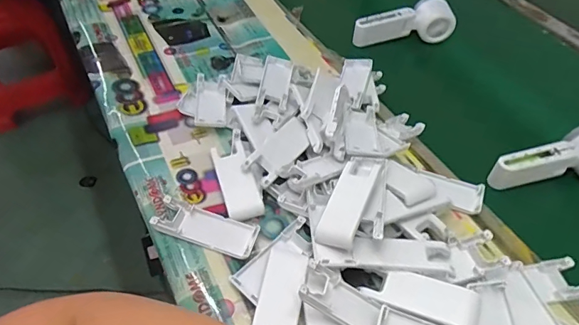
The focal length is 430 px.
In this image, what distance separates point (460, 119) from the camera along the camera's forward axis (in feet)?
2.64

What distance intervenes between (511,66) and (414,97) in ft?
0.53

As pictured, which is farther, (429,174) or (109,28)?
(109,28)

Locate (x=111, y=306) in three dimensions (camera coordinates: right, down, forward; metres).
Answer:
(-0.102, 0.083, 0.241)

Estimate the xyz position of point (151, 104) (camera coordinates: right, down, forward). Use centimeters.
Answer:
(-18.3, -7.6, 56.6)

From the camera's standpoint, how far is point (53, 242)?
1.39 metres

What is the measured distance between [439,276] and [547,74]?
51.5cm

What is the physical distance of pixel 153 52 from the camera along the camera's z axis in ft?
2.12

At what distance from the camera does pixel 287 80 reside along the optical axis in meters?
0.59

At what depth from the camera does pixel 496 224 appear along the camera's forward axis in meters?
0.50

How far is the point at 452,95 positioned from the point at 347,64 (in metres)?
0.27

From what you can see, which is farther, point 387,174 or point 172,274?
point 387,174

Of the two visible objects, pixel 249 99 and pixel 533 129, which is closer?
pixel 249 99

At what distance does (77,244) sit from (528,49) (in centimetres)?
140.0

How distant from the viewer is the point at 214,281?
404 mm

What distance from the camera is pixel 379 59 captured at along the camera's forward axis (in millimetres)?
775

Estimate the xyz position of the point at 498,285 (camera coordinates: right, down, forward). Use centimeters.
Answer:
(18.9, 11.2, 40.1)

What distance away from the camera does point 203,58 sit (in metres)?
0.65

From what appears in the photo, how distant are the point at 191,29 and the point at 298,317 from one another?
19.84 inches

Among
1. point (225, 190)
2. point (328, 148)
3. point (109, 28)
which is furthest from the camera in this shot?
point (109, 28)

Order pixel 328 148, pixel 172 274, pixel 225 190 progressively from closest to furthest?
pixel 172 274 < pixel 225 190 < pixel 328 148

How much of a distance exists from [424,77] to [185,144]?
0.47 m

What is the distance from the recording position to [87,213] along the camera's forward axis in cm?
142.7
